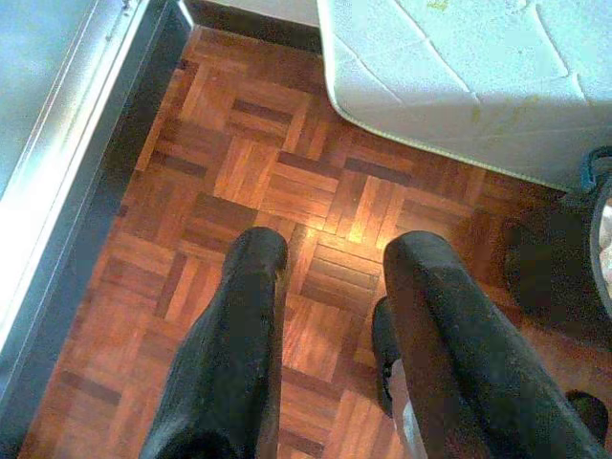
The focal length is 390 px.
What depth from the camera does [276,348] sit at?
6.9 cm

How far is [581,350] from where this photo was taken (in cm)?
64.6

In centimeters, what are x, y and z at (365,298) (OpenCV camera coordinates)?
(10.2, 12.0, 68.9)

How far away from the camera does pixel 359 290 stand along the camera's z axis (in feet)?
2.270

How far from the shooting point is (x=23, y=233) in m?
0.620

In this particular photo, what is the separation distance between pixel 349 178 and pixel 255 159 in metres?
0.183

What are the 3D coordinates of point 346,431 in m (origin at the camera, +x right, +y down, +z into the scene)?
(0.065, 0.342, 0.660)

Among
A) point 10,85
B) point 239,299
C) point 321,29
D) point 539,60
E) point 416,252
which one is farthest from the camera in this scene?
point 10,85

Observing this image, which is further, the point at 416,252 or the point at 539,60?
the point at 539,60

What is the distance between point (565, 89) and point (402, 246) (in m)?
0.439

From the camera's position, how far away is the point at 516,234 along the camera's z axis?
65.4cm

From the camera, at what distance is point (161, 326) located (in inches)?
28.18

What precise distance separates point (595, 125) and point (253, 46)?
0.606 metres

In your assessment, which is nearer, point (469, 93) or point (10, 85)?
point (469, 93)

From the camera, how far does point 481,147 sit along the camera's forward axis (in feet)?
2.063

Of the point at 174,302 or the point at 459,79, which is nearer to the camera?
the point at 459,79

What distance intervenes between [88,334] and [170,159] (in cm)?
36.6

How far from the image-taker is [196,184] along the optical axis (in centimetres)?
74.9

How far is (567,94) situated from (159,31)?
67.4cm

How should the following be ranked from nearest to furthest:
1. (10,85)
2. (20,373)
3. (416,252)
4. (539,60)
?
(416,252), (539,60), (10,85), (20,373)

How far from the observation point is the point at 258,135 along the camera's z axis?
751mm

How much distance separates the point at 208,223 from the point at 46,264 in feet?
0.899

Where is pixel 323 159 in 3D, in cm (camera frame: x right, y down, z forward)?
(2.9, -13.6, 73.1)
